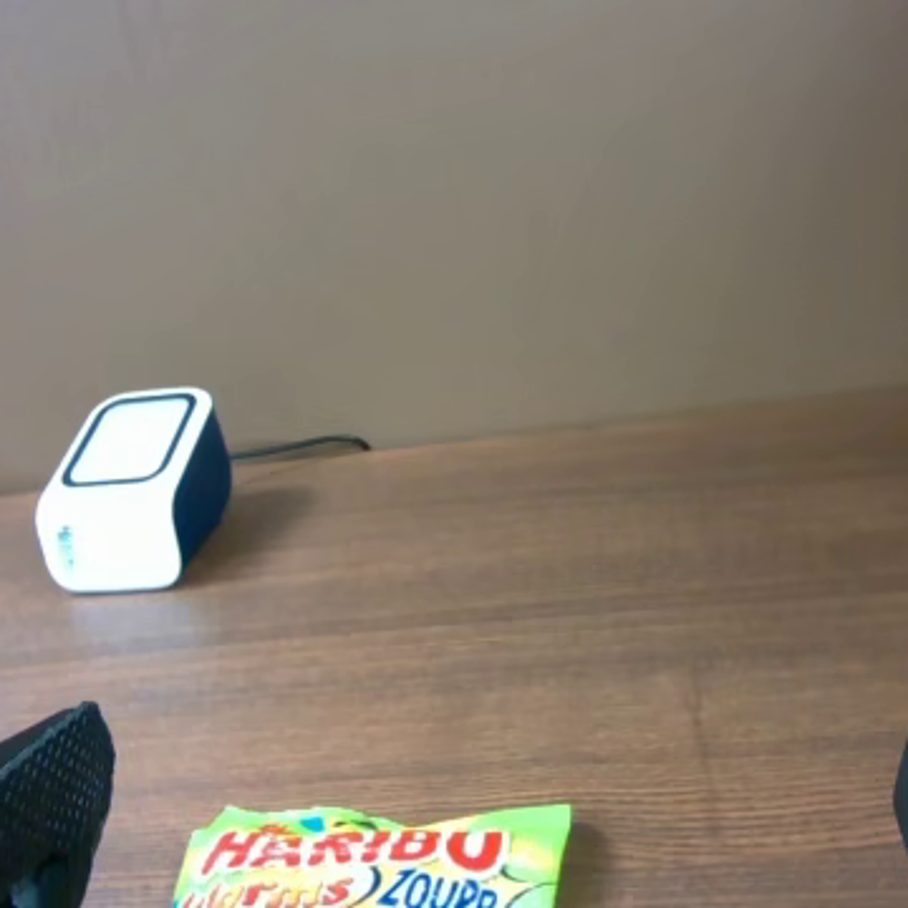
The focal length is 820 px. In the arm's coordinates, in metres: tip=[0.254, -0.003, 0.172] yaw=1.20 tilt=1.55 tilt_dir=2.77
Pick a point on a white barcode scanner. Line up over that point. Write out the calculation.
White barcode scanner: pixel (139, 490)
Where the gripper would land: below the picture
Error right in the picture ≈ -0.235 m
Error up in the picture ≈ 0.353 m
Picture right, in the arm's axes = (cos(yaw), sin(yaw)) = (cos(1.20), sin(1.20)) = (0.362, 0.932)
Picture up, in the arm's axes = (-sin(yaw), cos(yaw)) = (-0.932, 0.362)
Move = error right × picture right + error up × picture up = -0.235 × (0.362, 0.932) + 0.353 × (-0.932, 0.362) = (-0.414, -0.091) m
Goal = tip + move = (0.254, -0.003) + (-0.414, -0.091) = (-0.160, -0.094) m
Length of the move = √((-0.414)² + (-0.091)²) = 0.424 m
Lined up before moving (within 0.02 m)? 0.424 ≥ 0.02, so no
